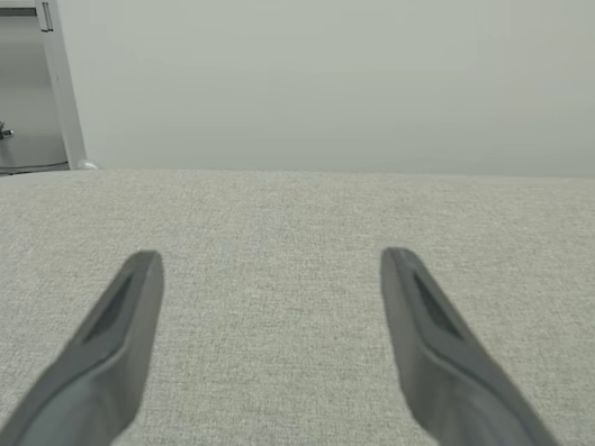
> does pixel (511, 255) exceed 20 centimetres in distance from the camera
yes
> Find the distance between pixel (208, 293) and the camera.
The camera depth at pixel (208, 293) is 30.3 centimetres.
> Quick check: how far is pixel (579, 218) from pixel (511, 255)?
Measured in 3D, the distance from pixel (579, 218) to pixel (511, 255) is 7.5 centimetres.
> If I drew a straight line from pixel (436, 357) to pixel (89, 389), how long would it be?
Measured point to point, pixel (436, 357) and pixel (89, 389) are 5.1 centimetres apart.
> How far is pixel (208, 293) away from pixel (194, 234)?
Pixel (208, 293) and pixel (194, 234) sit about 6.6 centimetres from each other.
